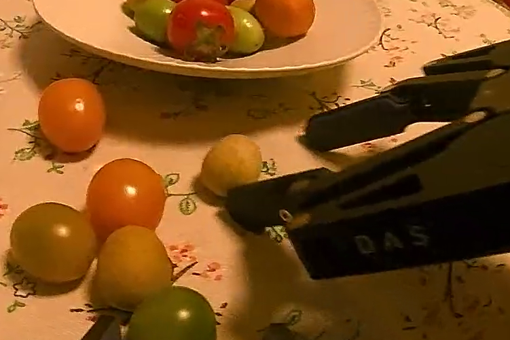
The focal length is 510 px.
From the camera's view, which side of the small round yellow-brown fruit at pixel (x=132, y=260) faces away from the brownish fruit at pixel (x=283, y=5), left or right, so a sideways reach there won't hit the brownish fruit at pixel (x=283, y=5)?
left
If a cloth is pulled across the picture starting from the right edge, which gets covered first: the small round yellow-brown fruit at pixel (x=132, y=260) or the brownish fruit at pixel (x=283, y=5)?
the brownish fruit
